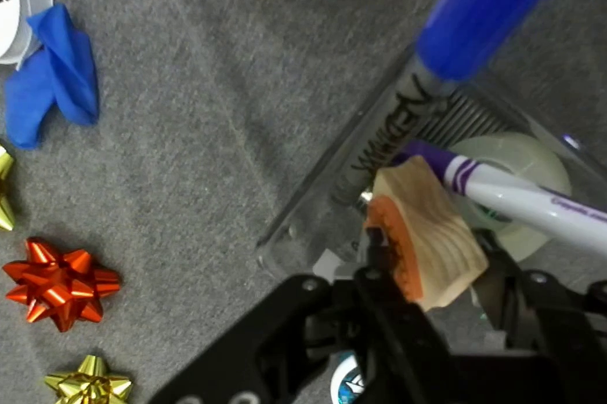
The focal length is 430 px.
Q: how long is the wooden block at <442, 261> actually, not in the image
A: I'd say 4.8 cm.
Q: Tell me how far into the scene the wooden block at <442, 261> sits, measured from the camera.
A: Roughly 13.4 cm.
